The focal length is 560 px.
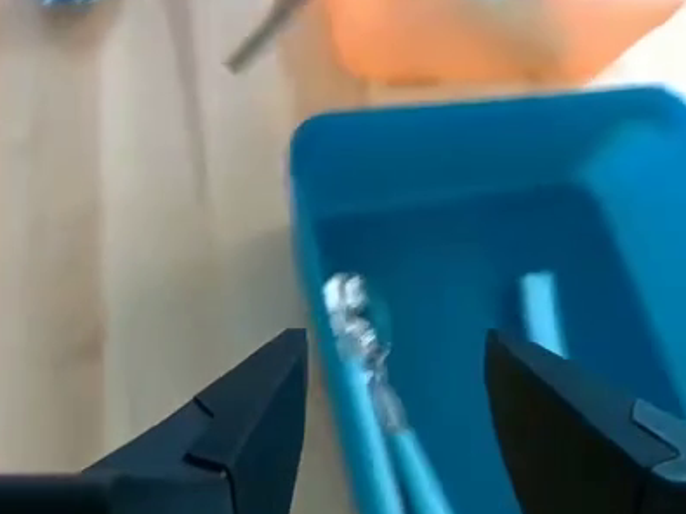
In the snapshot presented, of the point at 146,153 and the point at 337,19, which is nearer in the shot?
the point at 146,153

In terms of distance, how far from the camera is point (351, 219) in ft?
0.88

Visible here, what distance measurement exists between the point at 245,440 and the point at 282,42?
274 millimetres

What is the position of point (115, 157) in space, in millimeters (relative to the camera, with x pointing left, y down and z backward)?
(103, -45, -261)

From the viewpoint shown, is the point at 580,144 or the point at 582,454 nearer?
the point at 582,454

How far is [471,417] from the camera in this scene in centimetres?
24.1

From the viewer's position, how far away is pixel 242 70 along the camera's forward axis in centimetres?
29.1

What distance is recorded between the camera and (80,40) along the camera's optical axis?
11.05 inches

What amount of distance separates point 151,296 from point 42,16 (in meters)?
0.16

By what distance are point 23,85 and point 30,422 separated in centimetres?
15.4

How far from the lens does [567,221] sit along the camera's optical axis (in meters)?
0.29

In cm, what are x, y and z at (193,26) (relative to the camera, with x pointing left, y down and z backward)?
(7.7, -11.9, -29.6)

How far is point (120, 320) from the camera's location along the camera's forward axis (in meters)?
0.23

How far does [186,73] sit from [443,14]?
12.9cm

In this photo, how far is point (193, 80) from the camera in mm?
283

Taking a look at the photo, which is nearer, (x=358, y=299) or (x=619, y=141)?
(x=358, y=299)

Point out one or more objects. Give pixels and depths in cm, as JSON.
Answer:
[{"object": "teal tray", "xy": [638, 179], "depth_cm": 27.4}]

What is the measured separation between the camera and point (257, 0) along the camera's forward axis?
1.017ft
